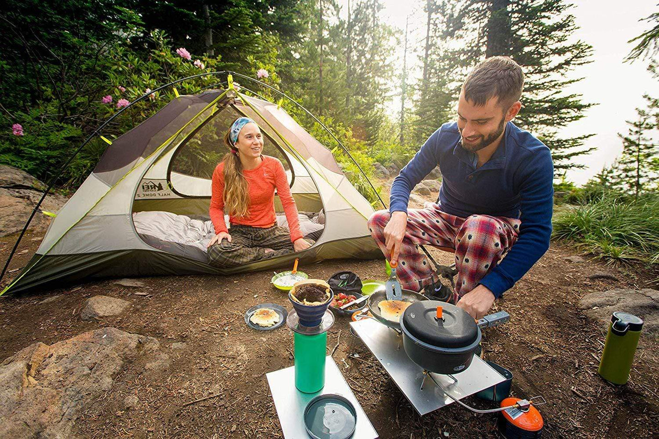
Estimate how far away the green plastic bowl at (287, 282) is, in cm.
265.6
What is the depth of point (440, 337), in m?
1.085
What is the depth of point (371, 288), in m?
2.502
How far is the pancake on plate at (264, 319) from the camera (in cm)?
215.0
